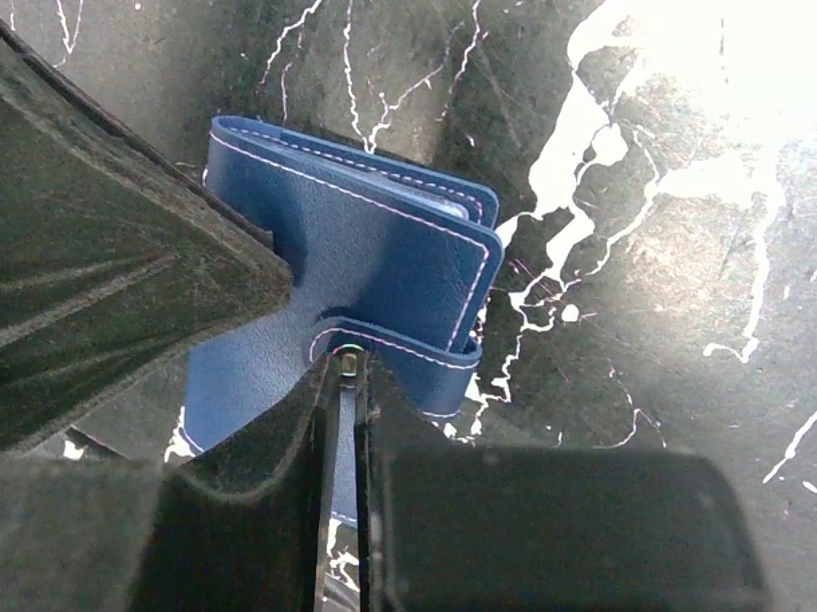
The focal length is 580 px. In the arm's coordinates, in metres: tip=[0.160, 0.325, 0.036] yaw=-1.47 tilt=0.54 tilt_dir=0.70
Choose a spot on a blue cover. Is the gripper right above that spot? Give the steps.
Blue cover: pixel (393, 260)
Spot straight below the gripper: (373, 325)
Gap right in the picture ≈ 0.011 m
Gap up in the picture ≈ 0.027 m
Picture right, in the arm's axes = (cos(yaw), sin(yaw)) = (cos(-1.47), sin(-1.47)) = (0.101, -0.995)
Picture up, in the arm's axes = (-sin(yaw), cos(yaw)) = (0.995, 0.101)
Move = gap right * picture right + gap up * picture up = 0.011 * (0.101, -0.995) + 0.027 * (0.995, 0.101) = (0.028, -0.008) m
Target = tip + move = (0.160, 0.325) + (0.028, -0.008) = (0.188, 0.317) m
Length of the move = sqrt(0.028^2 + (-0.008)^2) = 0.029 m
Lined up (within 0.02 m)? 0.029 >= 0.02, so no
